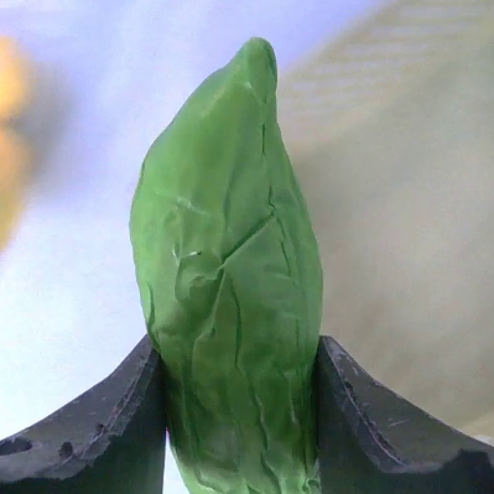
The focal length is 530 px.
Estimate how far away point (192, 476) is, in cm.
12.8
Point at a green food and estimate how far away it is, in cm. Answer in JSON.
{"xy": [225, 249], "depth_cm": 10.7}
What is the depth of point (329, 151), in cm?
32.8
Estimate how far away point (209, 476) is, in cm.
12.6
